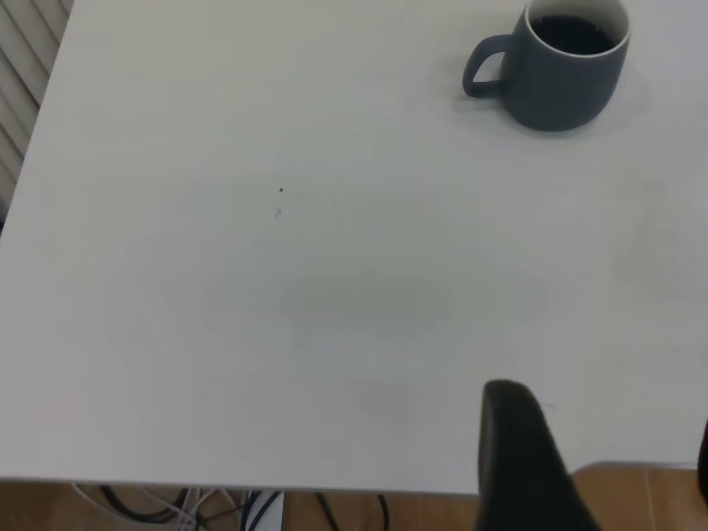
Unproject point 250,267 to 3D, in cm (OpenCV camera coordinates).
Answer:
(-8.4, -0.5, 51.2)

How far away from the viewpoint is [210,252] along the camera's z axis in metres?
0.517

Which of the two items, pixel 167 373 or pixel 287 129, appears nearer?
pixel 167 373

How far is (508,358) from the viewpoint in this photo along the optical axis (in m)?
0.479

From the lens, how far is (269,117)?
572mm

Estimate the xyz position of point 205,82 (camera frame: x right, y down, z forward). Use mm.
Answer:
(-135, -165, 589)

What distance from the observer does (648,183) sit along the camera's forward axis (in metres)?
0.542

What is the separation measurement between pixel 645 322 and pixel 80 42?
527 mm

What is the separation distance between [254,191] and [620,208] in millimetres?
287

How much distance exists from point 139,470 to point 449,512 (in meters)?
0.708

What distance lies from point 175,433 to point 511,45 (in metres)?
0.372

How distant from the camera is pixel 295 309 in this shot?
0.496 metres

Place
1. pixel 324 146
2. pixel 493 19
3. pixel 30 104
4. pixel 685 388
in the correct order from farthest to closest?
1. pixel 30 104
2. pixel 493 19
3. pixel 324 146
4. pixel 685 388

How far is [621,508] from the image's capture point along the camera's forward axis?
41.92 inches

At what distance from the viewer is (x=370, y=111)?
575 millimetres

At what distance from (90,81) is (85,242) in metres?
0.159

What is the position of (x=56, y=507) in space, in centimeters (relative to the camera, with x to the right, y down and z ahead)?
(-49.3, 37.9, 110.9)

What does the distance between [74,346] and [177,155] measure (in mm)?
173

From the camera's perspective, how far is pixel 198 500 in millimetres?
1066

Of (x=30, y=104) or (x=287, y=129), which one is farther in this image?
(x=30, y=104)

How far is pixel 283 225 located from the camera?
0.527m

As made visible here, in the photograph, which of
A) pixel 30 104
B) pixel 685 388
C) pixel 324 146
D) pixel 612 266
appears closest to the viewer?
pixel 685 388

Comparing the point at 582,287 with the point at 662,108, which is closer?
the point at 582,287
